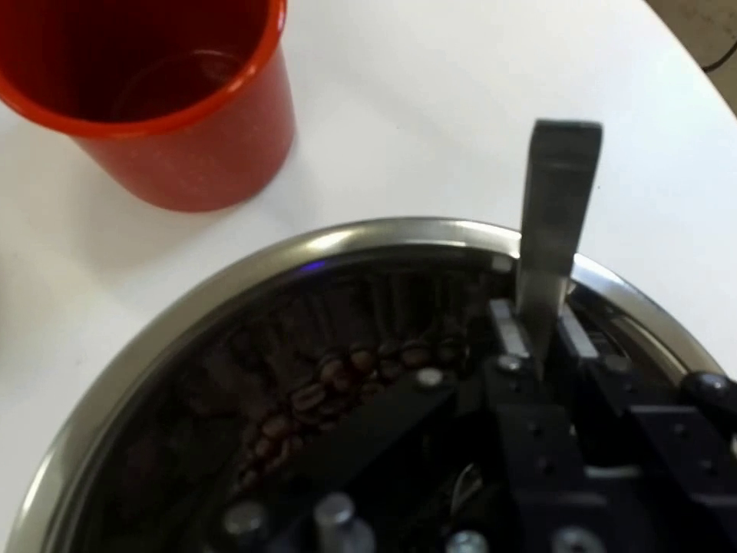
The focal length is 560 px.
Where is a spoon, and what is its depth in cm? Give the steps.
Location: (560, 183)
Opposite edges: (522, 233), (578, 243)
Span in pixels = √((578 - 522)² + (243 - 233)²) = 57 px
True span ≈ 1.4 cm
Distance = focal length · true span / span in pixels = 560 · 1.4 / 57 = 13.8 cm
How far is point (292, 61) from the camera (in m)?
0.26
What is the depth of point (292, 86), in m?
0.26
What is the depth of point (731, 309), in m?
0.24
